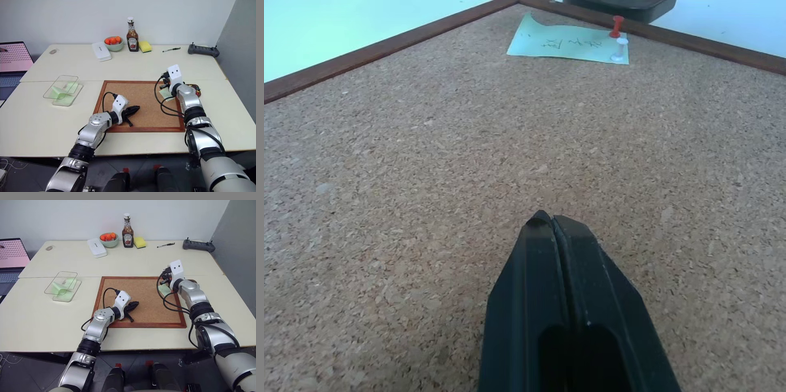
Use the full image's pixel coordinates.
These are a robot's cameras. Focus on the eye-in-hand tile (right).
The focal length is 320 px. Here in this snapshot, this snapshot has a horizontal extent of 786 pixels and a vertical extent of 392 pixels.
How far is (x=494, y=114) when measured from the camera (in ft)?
0.502

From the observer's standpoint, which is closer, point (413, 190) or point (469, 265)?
point (469, 265)

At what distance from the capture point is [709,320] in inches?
3.51

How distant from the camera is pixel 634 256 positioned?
0.337 ft

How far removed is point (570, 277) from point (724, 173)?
0.097 metres

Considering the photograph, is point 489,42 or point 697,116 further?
point 489,42

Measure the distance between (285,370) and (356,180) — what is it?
0.067 meters

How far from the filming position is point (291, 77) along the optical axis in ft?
0.571

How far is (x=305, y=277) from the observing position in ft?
0.316

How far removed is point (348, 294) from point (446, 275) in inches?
1.13

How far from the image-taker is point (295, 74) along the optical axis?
0.176 meters

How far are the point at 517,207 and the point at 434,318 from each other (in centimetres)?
4.6

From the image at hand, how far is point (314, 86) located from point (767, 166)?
0.225 meters

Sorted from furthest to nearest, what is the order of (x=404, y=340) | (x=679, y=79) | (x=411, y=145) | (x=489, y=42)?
(x=489, y=42) > (x=679, y=79) > (x=411, y=145) > (x=404, y=340)

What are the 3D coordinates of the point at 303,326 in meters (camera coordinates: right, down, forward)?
(-0.062, 0.034, 0.087)

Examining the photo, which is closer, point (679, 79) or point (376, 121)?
point (376, 121)

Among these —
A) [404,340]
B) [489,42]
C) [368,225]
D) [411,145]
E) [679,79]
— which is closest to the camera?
[404,340]

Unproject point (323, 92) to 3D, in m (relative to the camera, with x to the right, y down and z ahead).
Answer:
(-0.108, -0.059, 0.167)

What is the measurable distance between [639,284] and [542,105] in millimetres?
100

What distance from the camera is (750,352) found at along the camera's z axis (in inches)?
3.29

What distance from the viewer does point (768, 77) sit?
18.0 centimetres

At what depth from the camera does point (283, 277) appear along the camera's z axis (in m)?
0.096

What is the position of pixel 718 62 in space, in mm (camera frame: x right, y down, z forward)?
(117, -86, 193)
